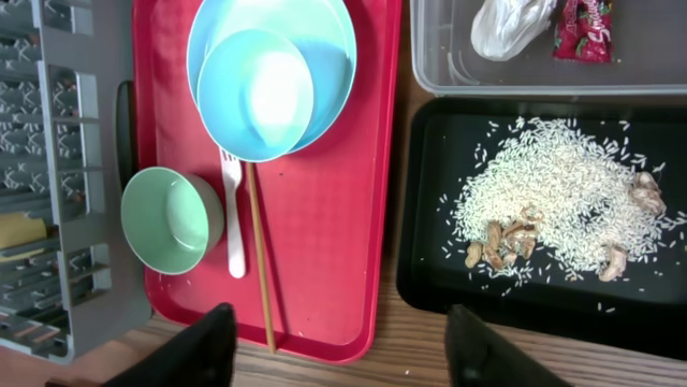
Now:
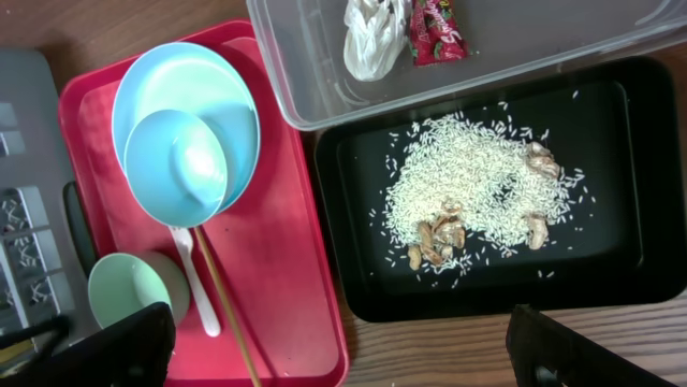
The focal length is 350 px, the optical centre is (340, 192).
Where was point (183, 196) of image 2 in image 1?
[245, 127]
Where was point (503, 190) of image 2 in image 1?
[592, 213]
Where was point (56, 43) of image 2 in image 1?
out of view
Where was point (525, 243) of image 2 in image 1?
[595, 272]
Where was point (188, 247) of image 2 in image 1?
[235, 182]
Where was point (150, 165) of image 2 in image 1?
[223, 85]
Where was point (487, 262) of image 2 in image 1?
[548, 280]
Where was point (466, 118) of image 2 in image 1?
[578, 128]
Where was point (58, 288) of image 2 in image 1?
[93, 187]
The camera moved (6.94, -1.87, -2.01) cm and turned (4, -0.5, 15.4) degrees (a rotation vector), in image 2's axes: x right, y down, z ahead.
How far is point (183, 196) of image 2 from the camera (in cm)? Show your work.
Same point in image 1: (245, 127)
Lens distortion: small
Without the rotation = (245, 127) rotated by (-4, 0.5, -15.4) degrees = (239, 179)
Shift in x = 239 - 183 = 56 px
Pixels from centre = 239 - 340 = -101 px
Depth = (focal length × move right - pixels from centre × move ahead) / shift = (350 × 6.94 - (-101) × (-2.01)) / 56 = (2429 - 203.01) / 56 = 2225.99 / 56 = 39.7 cm
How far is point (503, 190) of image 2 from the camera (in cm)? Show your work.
Same point in image 1: (592, 213)
Lens distortion: small
Without the rotation = (592, 213) rotated by (-4, 0.5, -15.4) degrees = (596, 169)
Shift in x = 596 - 503 = 93 px
Pixels from centre = 596 - 340 = 256 px
Depth = (focal length × move right - pixels from centre × move ahead) / shift = (350 × 6.94 - 256 × (-2.01)) / 93 = (2429 - (-514.56)) / 93 = 2943.56 / 93 = 31.7 cm
